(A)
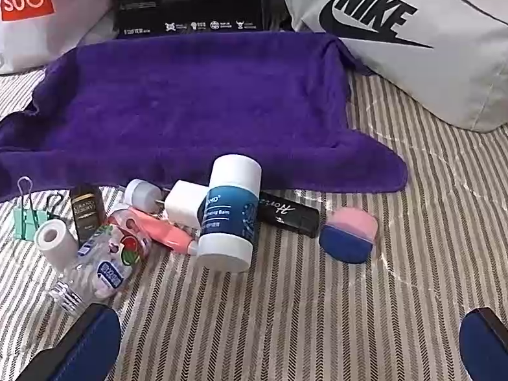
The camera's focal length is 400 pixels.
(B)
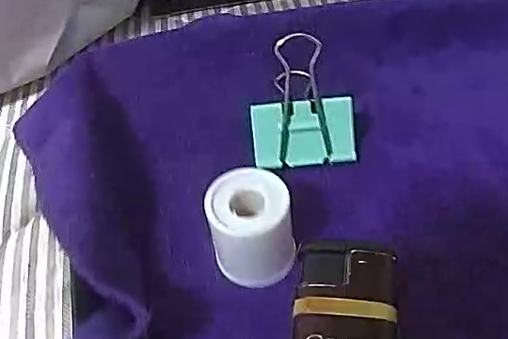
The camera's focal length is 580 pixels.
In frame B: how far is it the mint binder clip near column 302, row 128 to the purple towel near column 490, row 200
Roughly 8.2 centimetres.
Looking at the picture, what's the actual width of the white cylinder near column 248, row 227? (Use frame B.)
2.8 centimetres
